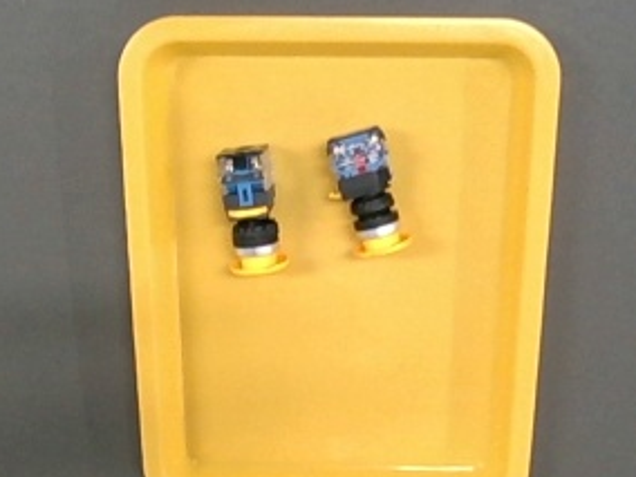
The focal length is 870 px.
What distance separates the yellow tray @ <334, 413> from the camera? Looking through the camera, the yellow tray @ <334, 413> is about 60.8 centimeters away.
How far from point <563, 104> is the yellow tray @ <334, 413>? The real-world distance between the yellow tray @ <334, 413> and point <563, 104> is approximately 25.8 centimeters.
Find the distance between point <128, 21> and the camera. The camera sees point <128, 21> at a depth of 55.4 centimeters.
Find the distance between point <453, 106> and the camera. Relative to the camera, point <453, 106> sits at a depth of 55.6 centimeters.
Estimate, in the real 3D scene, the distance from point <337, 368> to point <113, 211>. The Euclidean distance from point <337, 368> to point <113, 211> measures 18.6 centimeters.
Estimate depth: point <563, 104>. The range from the camera to point <563, 104> is 55.5 centimeters.
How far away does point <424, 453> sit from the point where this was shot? Point <424, 453> is at a depth of 61.2 centimeters.
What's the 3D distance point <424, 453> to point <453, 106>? Point <424, 453> and point <453, 106> are 24.4 centimeters apart.
